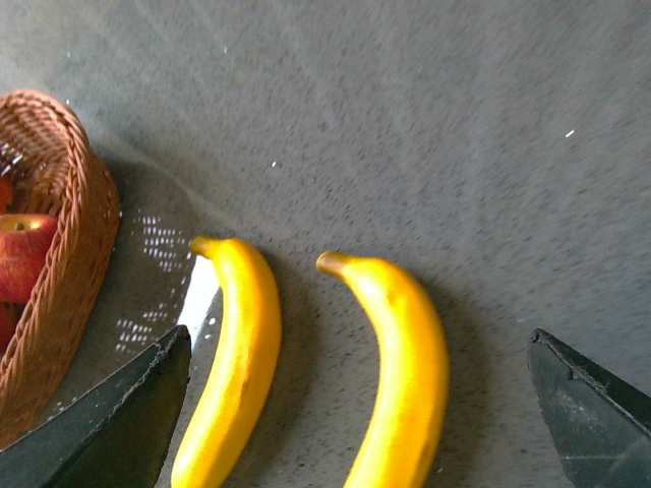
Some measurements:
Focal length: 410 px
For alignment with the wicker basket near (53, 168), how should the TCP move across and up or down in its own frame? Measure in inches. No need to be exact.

11 left, then 2 down

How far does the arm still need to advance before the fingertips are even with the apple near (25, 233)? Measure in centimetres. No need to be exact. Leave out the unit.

17

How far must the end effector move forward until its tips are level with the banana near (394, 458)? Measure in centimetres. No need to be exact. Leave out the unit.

5

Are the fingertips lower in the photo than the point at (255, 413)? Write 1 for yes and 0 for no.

0

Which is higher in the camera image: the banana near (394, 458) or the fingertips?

the fingertips

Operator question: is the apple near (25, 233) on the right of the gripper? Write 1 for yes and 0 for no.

0

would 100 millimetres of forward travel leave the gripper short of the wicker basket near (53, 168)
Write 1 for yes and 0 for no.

1

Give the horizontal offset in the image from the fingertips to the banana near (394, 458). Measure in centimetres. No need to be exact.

3 right

